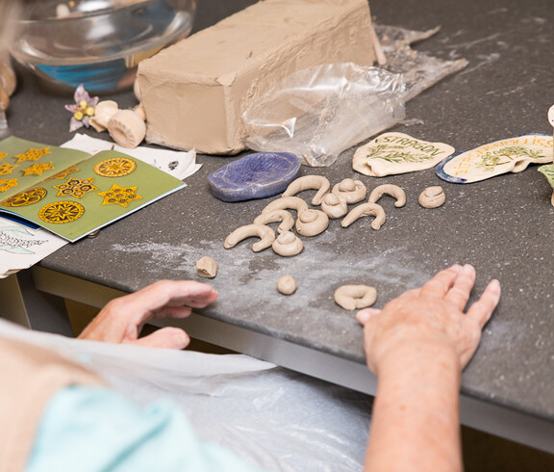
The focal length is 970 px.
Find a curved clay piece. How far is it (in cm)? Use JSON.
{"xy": [251, 232], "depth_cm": 102.5}
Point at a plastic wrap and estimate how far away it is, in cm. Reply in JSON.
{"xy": [325, 111], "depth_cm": 121.2}
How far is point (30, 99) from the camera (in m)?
1.43
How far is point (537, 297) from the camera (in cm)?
90.5
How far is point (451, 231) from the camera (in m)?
1.00
